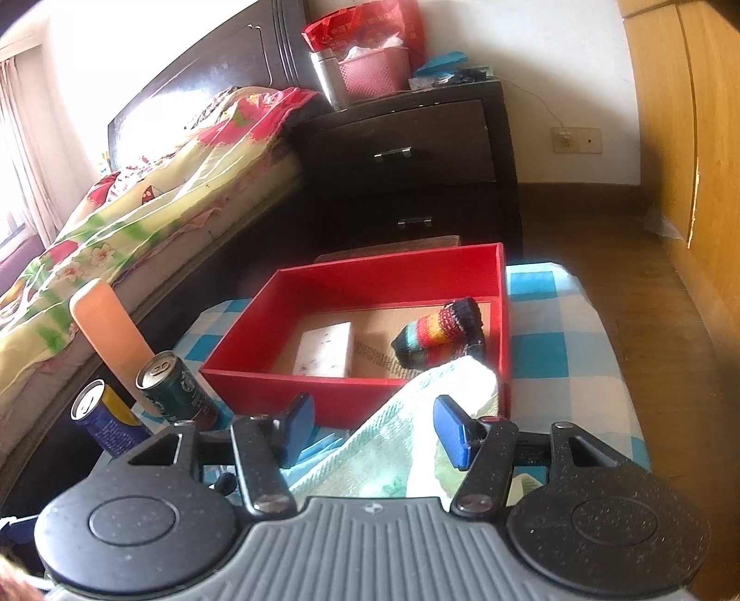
| distance from the white-green towel at (416, 416) to the surface at (397, 116) | 684 mm |
| the white-green towel at (416, 416) distance from viewpoint | 209 mm |
| deeper object, the red box at (370, 397) vs the surface at (352, 101) | the surface at (352, 101) |
| depth of the surface at (216, 445) | 80 mm |
